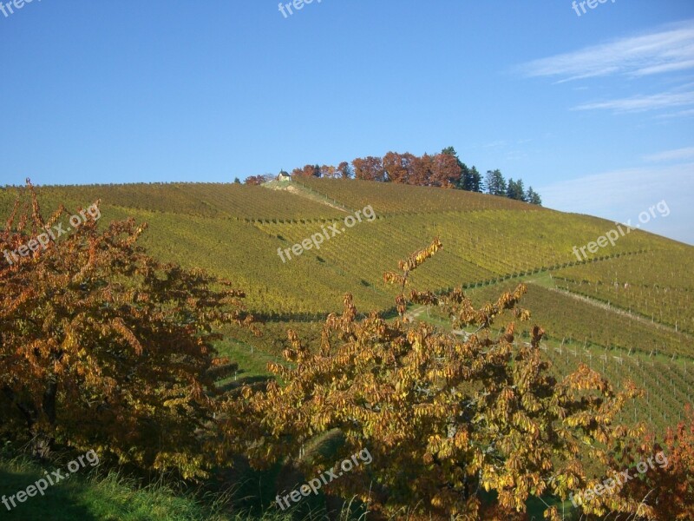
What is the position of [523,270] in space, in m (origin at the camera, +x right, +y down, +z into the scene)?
(16.38, 0.93, 60.00)

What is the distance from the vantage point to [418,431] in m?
9.70

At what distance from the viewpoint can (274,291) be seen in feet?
131

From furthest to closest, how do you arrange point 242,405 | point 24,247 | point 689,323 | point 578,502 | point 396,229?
point 396,229, point 689,323, point 24,247, point 242,405, point 578,502

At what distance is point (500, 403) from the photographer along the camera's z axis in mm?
9156

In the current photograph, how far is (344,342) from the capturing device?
11.7 metres

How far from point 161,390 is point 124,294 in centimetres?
238

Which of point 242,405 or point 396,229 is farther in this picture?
point 396,229

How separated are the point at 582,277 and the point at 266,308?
3428 cm

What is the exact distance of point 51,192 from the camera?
5234cm

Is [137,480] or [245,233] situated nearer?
[137,480]

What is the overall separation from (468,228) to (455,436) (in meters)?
66.0

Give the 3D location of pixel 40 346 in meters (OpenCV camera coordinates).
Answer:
(-4.83, 1.36, 10.20)

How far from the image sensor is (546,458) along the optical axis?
8961 mm

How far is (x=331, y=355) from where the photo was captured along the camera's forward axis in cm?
1124

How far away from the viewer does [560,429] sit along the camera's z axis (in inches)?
384

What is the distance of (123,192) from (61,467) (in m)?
54.3

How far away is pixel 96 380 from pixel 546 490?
7184mm

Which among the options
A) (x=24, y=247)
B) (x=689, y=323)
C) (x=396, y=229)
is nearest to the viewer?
(x=24, y=247)

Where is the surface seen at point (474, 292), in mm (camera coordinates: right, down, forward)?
(9642, 2402, 49062)

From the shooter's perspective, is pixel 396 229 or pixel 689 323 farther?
pixel 396 229

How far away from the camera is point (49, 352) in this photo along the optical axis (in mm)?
10508

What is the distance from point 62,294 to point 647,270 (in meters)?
65.4
